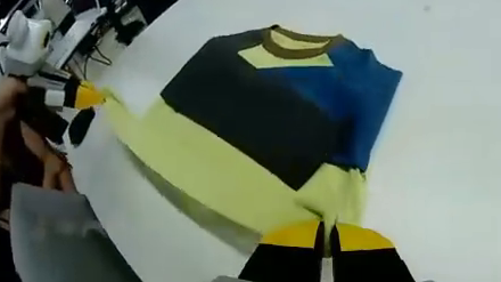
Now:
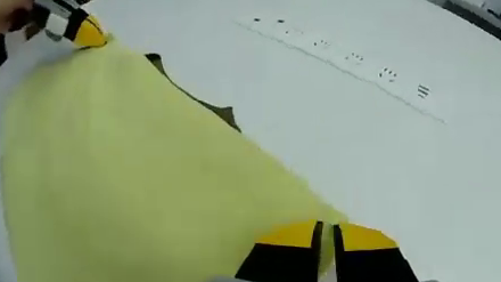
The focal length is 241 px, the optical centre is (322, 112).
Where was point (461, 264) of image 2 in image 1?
[465, 74]
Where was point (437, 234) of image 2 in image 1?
[449, 63]
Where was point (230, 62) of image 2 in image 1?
[322, 18]
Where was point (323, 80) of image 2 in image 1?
[375, 14]
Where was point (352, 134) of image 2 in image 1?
[398, 33]
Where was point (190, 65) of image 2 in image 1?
[301, 25]
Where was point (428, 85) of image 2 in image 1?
[430, 4]
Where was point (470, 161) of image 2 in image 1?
[460, 36]
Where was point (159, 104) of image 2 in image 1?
[302, 44]
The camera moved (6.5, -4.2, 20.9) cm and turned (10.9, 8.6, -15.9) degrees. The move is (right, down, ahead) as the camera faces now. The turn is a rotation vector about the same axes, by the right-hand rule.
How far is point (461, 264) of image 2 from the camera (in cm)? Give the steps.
Same point in image 1: (465, 74)
Lens distortion: too large to triangulate
Depth ≈ 11.4 cm
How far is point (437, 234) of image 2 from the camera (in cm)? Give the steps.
Same point in image 1: (449, 63)
Lens distortion: too large to triangulate
Depth ≈ 13.0 cm
